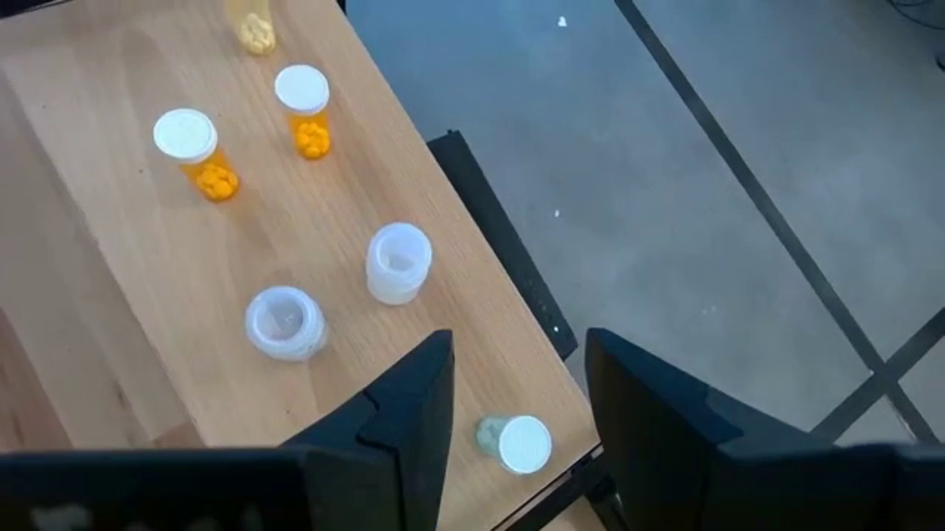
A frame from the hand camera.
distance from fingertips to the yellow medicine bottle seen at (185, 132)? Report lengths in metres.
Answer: 0.209 metres
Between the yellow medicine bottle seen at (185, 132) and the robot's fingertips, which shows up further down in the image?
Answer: the robot's fingertips
